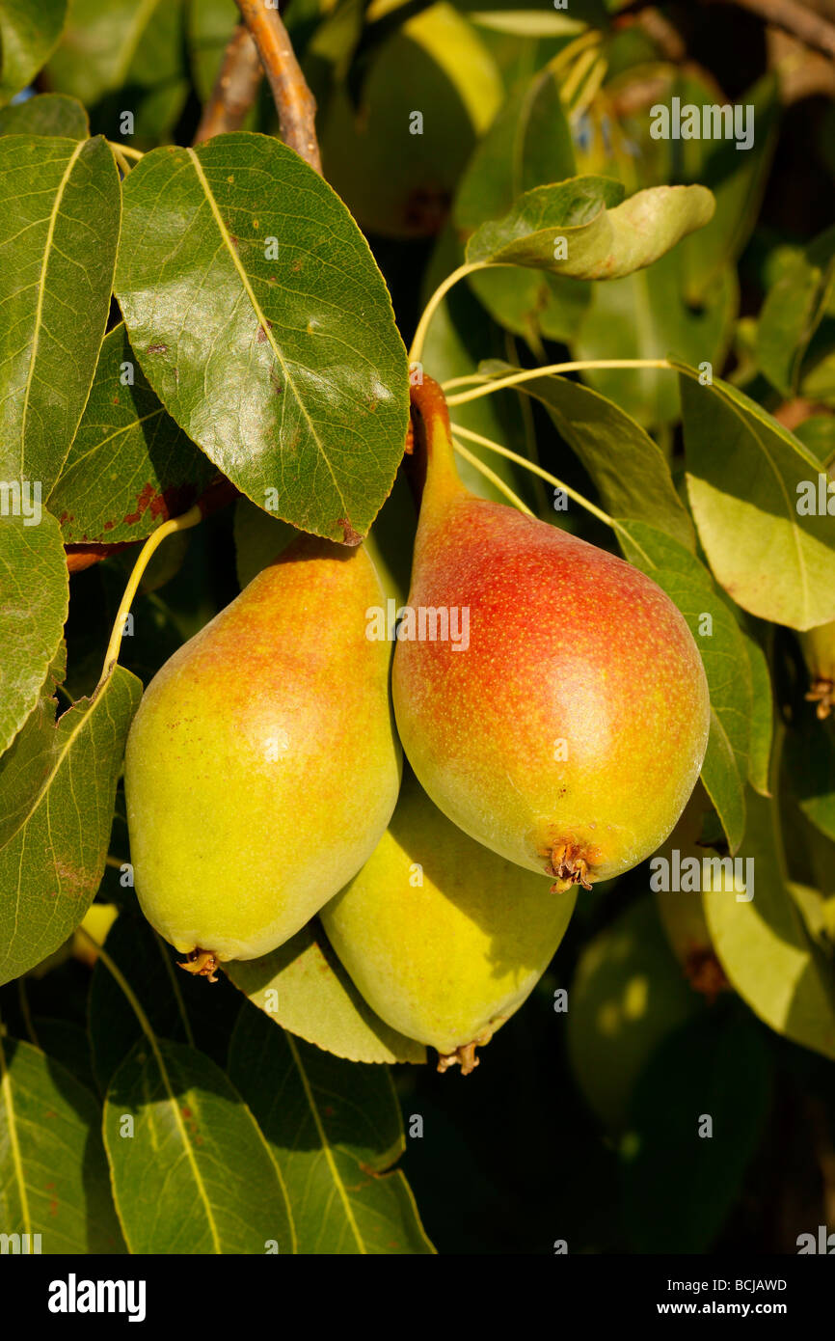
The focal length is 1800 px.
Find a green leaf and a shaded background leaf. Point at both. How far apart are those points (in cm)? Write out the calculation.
Green leaf: pixel (265, 326), depth: about 36.1 cm
Shaded background leaf: pixel (329, 1140), depth: about 45.7 cm
Offset in the image plane: about 18.9 cm
Depth offset = 45.7 - 36.1 = 9.6 cm
Distance = sqrt(offset in the image plane^2 + depth offset^2) = sqrt(18.9^2 + 9.6^2) = 21.2 cm
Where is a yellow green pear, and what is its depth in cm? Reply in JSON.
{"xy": [265, 760], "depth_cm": 33.4}
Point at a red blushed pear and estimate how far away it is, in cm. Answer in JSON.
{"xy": [542, 684], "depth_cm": 32.7}
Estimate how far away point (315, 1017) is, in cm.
39.2
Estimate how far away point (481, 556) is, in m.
0.353
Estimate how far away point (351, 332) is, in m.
0.359
